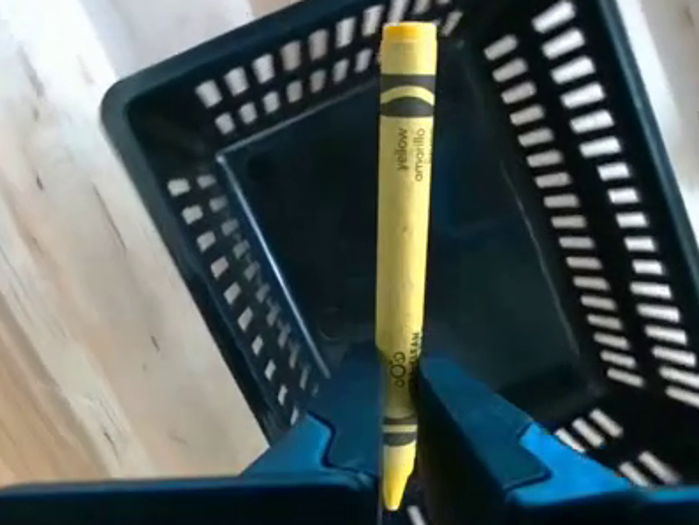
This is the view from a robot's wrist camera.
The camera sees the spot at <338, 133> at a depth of 17.3 cm.
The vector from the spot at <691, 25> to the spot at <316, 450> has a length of 19.8 cm.
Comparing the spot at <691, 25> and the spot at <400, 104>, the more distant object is the spot at <691, 25>.
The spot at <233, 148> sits 16.7 cm from the camera.
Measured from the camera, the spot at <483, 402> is 8.0 cm away.
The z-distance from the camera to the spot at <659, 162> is 13.5 cm.
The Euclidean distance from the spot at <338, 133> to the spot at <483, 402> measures 11.2 cm.
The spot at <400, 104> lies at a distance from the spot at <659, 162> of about 7.7 cm.
